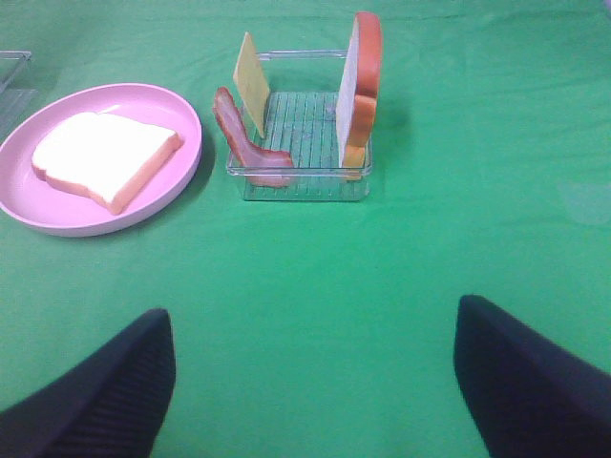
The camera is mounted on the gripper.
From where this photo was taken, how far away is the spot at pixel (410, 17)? Measured from the camera, the spot at pixel (410, 17) is 66.5 centimetres away.
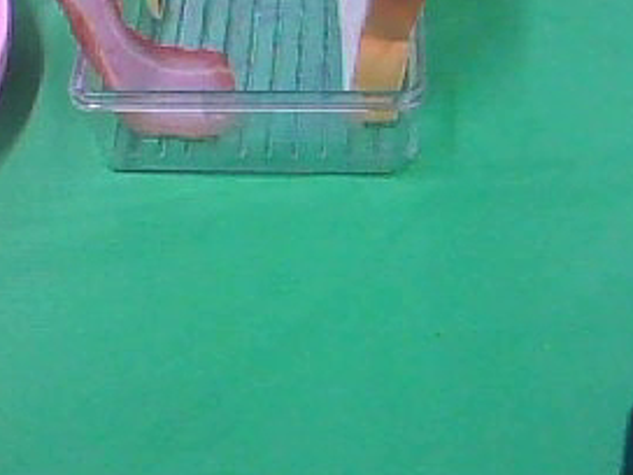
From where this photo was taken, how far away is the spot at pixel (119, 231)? Measured from the camera, the spot at pixel (119, 231) is 44.4 centimetres away.
